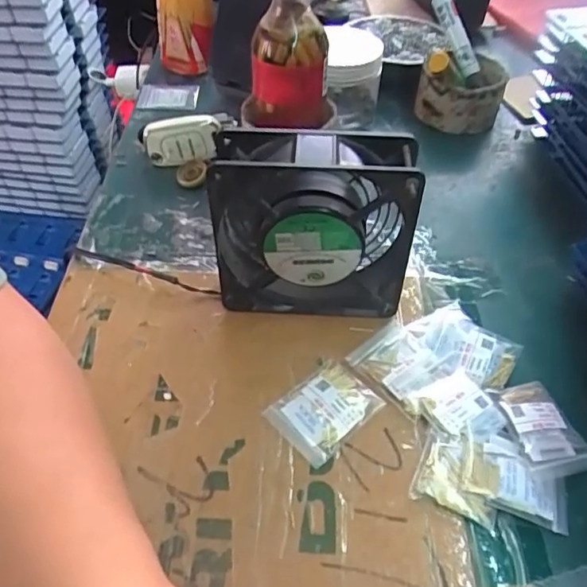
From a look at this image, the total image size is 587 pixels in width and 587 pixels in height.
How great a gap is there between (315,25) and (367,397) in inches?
11.62

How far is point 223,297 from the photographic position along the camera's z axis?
14.83 inches

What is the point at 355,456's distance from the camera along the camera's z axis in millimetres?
311

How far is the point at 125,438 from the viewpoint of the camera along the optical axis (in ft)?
1.052

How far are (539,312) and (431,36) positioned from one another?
35.8 cm

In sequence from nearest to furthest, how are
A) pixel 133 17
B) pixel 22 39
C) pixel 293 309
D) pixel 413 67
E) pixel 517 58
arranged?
pixel 293 309 < pixel 413 67 < pixel 22 39 < pixel 517 58 < pixel 133 17

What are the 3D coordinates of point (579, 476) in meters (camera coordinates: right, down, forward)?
(0.159, 0.102, 0.305)

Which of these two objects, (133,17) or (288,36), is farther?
(133,17)

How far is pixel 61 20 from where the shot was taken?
0.693 m

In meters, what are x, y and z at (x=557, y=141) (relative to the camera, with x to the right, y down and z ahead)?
(0.249, -0.144, 0.516)

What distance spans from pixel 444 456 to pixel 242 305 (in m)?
0.163

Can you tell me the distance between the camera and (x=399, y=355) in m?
0.349

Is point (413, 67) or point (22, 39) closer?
point (413, 67)

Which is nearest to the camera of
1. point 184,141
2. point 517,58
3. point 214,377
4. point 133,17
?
point 214,377

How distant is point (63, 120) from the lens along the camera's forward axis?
73.3 cm

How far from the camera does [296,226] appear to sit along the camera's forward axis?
1.064ft

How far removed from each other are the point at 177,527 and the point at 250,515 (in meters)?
0.038

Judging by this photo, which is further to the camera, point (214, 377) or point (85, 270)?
point (85, 270)

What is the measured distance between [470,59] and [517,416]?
37.1cm

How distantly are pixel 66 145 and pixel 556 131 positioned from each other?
24.04 inches

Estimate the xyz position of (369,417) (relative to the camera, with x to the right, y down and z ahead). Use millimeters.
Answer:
(45, 73, 325)

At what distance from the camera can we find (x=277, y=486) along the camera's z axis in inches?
11.88

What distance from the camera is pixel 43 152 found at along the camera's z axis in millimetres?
754
